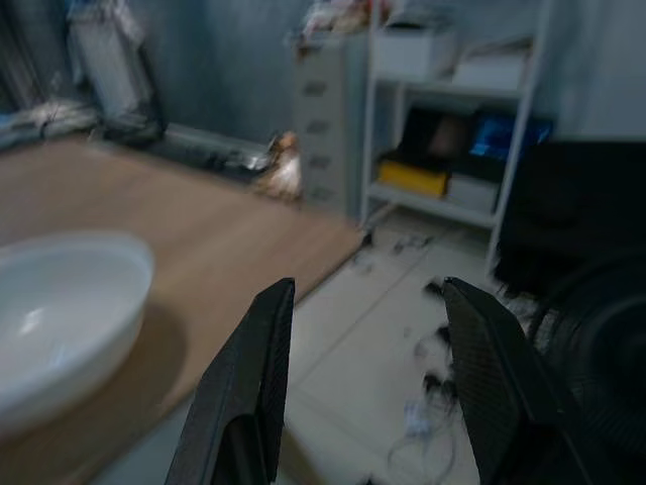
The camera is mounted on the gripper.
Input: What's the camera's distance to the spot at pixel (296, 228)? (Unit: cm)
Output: Approximately 48.8 cm.
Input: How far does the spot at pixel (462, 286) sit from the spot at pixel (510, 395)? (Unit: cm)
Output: I get 3.7 cm.
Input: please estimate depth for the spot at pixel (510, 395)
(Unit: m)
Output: Looks like 0.070 m.
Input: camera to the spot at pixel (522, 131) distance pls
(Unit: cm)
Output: That's 114.3 cm.
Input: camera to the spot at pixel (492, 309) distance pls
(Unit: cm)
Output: Estimated at 9.0 cm.
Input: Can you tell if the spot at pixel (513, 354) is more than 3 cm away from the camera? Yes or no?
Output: yes
